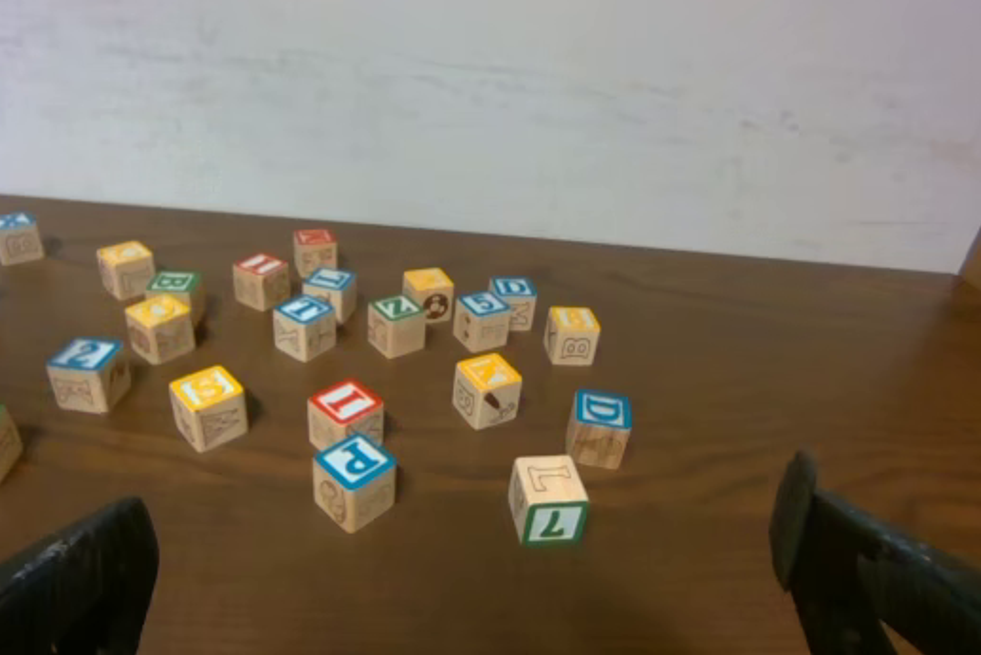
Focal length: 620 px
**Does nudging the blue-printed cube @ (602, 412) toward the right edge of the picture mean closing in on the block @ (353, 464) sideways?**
no

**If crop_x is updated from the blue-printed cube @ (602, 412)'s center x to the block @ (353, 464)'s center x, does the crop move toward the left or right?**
left

